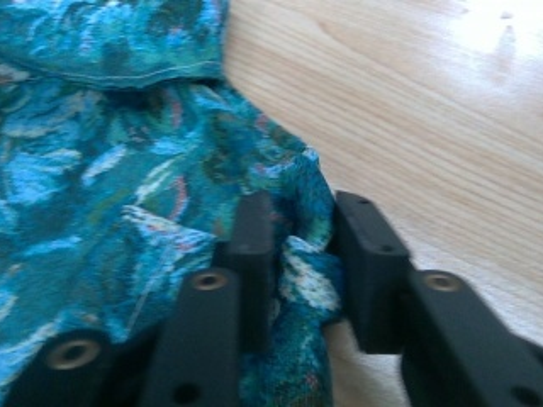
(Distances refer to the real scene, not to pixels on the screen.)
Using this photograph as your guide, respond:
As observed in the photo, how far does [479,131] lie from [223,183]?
0.305ft

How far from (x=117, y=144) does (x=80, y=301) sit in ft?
0.173

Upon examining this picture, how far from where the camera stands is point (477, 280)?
11.0 centimetres

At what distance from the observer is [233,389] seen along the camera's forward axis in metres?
0.048

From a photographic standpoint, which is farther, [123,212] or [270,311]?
[123,212]

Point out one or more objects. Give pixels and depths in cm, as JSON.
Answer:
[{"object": "shirt", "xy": [67, 170], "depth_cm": 12.2}]

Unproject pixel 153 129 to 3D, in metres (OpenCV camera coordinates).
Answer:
(-0.041, -0.026, 0.127)

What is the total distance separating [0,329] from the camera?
9.9 cm

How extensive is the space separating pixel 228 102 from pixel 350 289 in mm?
81

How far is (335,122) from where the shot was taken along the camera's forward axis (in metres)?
0.135

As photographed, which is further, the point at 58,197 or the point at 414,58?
the point at 414,58

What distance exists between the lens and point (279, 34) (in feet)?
0.505

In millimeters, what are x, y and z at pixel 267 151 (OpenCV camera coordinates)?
(-1, -18, 125)

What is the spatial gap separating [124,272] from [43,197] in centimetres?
3.9

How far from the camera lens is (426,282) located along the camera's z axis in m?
0.071

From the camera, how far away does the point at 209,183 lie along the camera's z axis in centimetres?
12.0

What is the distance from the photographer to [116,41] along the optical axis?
0.425ft

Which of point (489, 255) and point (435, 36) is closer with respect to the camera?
point (489, 255)
